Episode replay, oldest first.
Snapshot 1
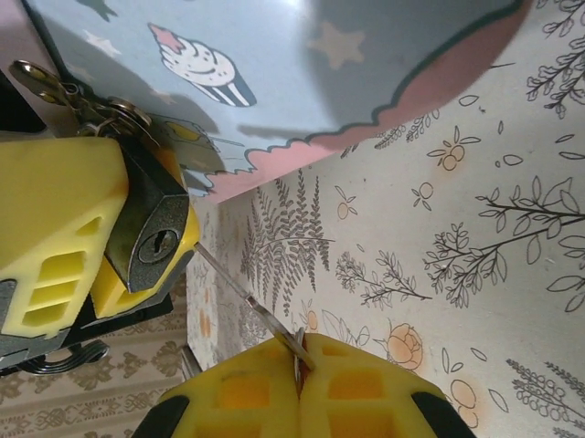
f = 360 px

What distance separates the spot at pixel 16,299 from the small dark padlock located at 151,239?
Roughly 36mm

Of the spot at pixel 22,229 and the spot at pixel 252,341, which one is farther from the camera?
The spot at pixel 252,341

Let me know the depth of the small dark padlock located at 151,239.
Roughly 89mm

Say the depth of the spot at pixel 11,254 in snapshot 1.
Roughly 77mm

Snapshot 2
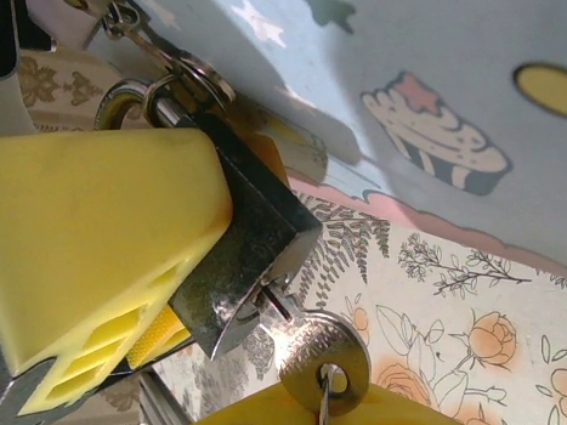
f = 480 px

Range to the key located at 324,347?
Roughly 74mm

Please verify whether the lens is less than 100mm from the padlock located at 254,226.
Yes

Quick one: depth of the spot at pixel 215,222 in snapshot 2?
Roughly 68mm

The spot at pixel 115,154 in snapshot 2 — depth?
Roughly 67mm

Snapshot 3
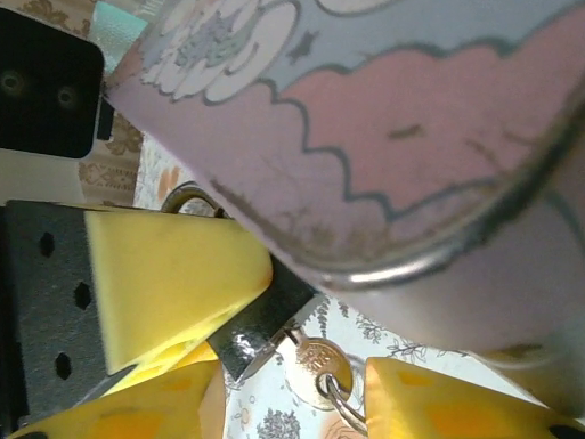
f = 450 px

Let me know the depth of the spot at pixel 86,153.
Roughly 156mm

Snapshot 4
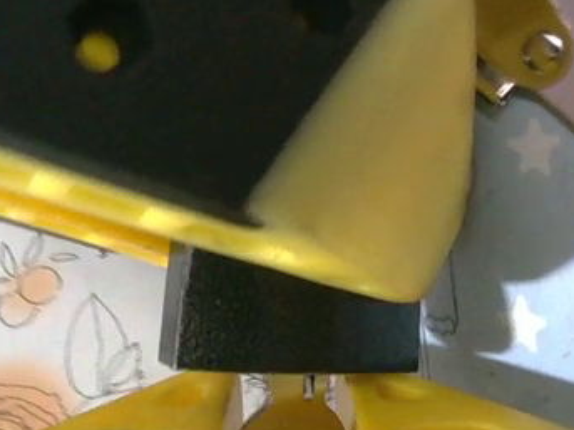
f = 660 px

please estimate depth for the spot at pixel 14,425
Roughly 147mm

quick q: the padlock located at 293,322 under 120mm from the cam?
Yes

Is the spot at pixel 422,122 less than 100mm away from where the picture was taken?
Yes

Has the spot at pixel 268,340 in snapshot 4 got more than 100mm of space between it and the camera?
No

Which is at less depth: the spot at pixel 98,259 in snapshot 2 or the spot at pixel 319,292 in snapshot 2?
The spot at pixel 98,259 in snapshot 2

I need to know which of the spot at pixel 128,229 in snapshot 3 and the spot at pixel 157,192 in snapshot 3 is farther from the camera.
The spot at pixel 157,192 in snapshot 3

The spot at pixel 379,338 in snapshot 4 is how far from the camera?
Roughly 78mm

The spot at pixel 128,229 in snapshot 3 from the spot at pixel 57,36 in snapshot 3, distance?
Roughly 88mm

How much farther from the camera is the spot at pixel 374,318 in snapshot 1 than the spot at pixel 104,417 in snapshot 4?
69mm

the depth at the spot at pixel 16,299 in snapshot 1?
Roughly 87mm

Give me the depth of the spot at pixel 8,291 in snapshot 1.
Roughly 83mm

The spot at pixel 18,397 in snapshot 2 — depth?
Roughly 76mm

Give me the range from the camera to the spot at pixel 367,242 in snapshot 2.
Roughly 209mm

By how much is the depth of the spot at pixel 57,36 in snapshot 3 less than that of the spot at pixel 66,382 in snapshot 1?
469mm

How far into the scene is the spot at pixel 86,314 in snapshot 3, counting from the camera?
Roughly 94mm

